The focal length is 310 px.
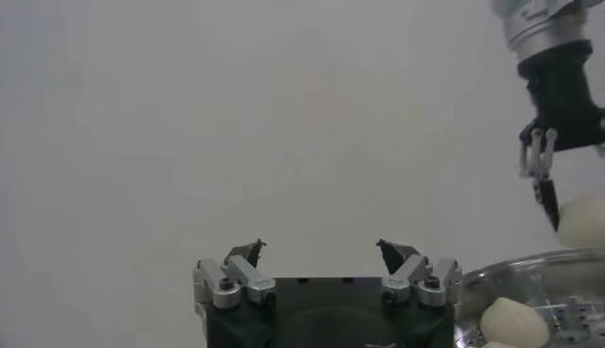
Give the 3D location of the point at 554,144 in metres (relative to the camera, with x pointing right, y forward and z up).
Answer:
(0.254, 0.313, 0.032)

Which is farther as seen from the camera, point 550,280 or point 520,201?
point 520,201

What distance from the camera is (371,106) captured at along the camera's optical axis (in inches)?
23.51

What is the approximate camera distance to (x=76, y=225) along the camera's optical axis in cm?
54.1

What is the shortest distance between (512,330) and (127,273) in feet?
1.941

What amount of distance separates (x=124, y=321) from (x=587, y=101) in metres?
0.714

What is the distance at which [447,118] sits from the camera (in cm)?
60.6

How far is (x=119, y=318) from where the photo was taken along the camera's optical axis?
0.534 meters

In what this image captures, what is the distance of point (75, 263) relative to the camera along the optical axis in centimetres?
53.5

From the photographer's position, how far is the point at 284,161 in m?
0.580

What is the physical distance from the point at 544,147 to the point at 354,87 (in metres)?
0.347

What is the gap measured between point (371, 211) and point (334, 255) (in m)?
0.108

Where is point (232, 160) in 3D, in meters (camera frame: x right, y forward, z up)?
(-0.132, 0.573, 0.028)

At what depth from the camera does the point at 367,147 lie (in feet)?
1.947

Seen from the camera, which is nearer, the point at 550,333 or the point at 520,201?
the point at 550,333

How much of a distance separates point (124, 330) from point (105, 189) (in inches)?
9.76

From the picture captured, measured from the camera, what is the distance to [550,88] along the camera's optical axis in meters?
0.315

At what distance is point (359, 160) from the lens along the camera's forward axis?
0.591 meters

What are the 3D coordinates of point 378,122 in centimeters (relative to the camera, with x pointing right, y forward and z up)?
(14.3, 59.7, 10.1)

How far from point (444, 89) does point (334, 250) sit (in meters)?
0.379
